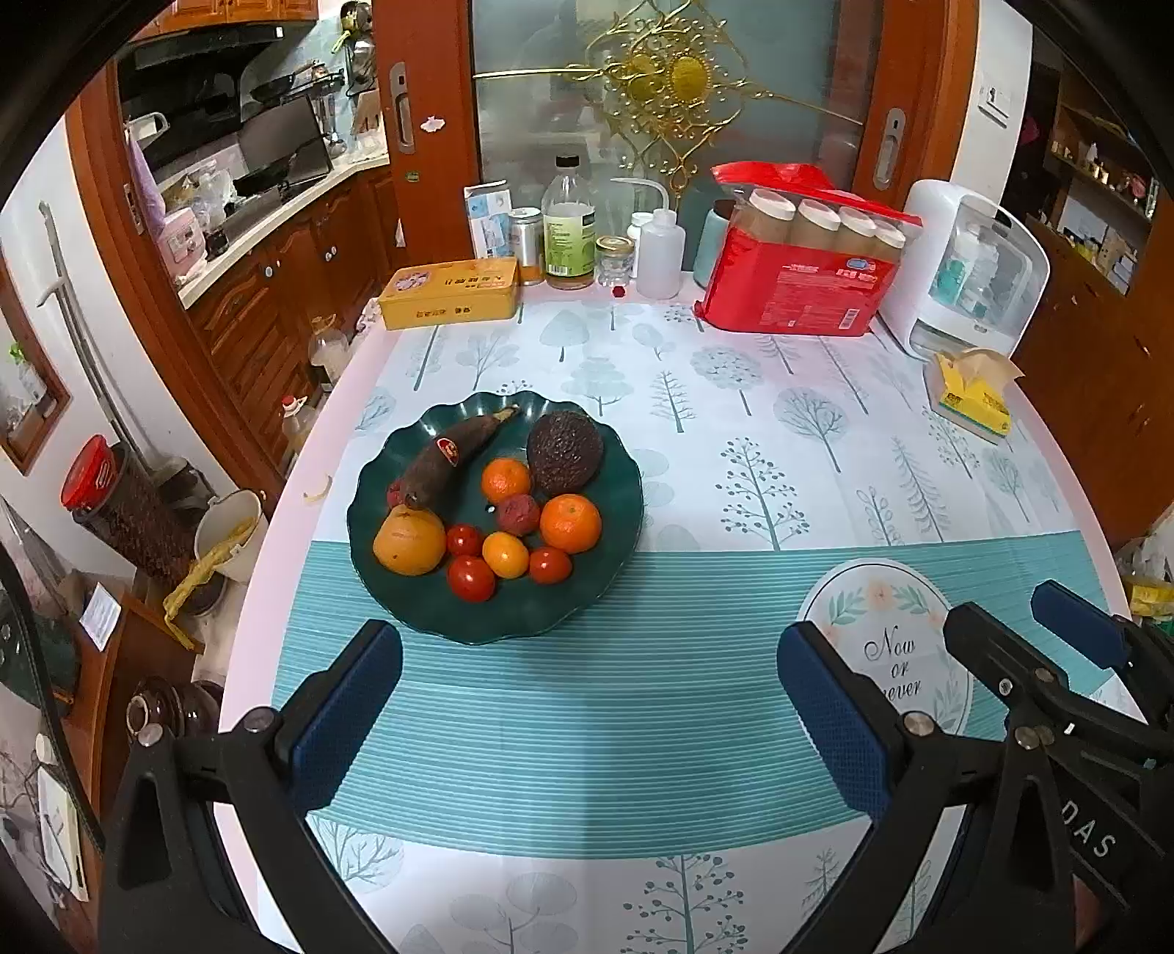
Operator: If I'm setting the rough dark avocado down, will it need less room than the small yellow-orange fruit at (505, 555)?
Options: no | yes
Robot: no
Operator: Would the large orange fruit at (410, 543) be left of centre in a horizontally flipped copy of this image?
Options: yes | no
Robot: no
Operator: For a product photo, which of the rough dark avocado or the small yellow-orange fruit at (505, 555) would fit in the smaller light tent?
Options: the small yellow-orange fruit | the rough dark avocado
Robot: the small yellow-orange fruit
